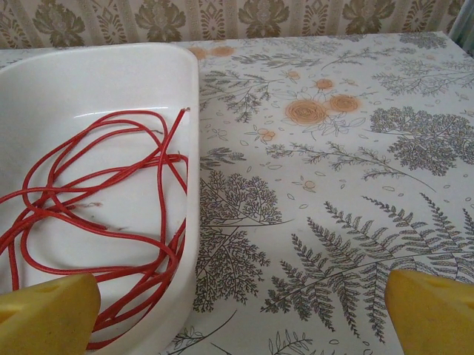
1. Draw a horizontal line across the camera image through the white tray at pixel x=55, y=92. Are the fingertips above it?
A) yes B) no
B
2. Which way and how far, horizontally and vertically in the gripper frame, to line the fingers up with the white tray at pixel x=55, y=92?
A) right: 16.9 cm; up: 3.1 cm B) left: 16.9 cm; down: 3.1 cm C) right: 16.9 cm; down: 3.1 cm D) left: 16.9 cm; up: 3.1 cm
D
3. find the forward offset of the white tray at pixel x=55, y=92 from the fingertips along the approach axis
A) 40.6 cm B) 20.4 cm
B
